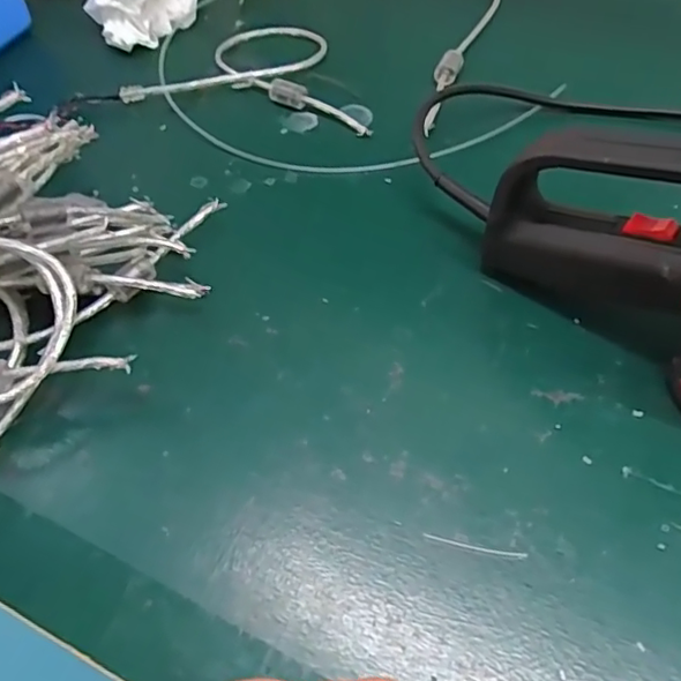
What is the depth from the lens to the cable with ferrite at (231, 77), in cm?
49.1
